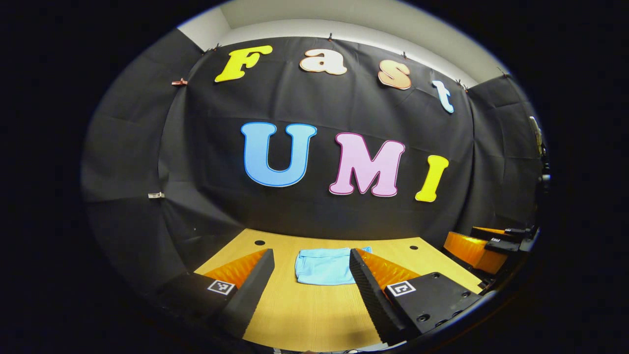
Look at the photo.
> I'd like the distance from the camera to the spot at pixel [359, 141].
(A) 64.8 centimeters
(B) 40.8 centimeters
A
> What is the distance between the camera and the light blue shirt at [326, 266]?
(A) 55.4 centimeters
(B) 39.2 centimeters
A
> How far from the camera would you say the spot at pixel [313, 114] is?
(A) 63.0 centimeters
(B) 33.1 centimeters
A
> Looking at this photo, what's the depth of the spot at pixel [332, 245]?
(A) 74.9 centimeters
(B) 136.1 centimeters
A
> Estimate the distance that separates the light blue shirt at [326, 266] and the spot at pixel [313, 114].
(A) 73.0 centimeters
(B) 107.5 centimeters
A
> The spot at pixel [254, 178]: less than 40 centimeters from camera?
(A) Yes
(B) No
B
